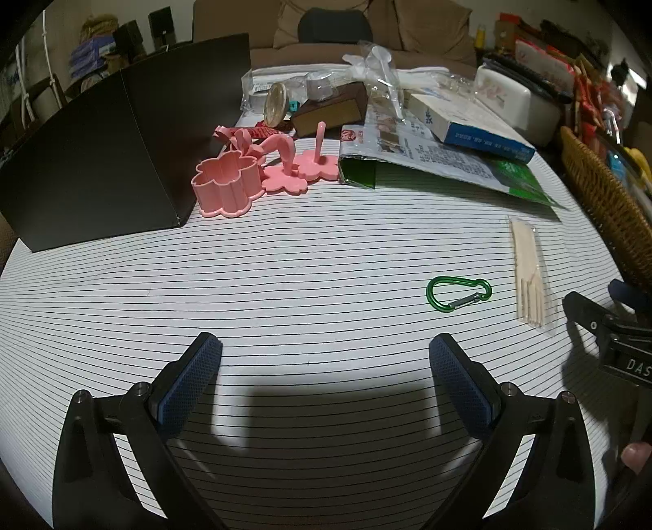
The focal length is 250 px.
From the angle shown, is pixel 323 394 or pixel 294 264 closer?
pixel 323 394

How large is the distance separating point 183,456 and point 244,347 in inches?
2.60

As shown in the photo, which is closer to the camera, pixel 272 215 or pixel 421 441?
pixel 421 441

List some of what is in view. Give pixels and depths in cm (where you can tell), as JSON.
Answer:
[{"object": "green carabiner", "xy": [459, 294], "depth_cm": 12.9}, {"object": "black box", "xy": [102, 163]}]

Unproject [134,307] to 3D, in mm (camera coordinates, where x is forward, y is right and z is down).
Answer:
(121, -117, 27)

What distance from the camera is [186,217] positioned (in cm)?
16.2

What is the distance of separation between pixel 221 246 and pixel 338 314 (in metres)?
0.08

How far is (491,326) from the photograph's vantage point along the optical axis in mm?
116

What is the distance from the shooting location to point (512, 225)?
160mm

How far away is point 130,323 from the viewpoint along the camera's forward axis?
0.378 ft

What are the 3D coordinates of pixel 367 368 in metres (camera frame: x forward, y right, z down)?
(0.107, 0.020, 0.048)

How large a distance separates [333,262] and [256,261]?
44 mm

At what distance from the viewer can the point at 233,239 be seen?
15.2cm

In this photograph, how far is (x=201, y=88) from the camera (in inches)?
6.07

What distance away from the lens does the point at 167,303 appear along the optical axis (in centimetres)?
12.4

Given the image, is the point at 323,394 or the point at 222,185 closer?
the point at 323,394

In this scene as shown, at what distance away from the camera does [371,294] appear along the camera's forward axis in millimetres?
130

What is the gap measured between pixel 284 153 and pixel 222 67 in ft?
0.48
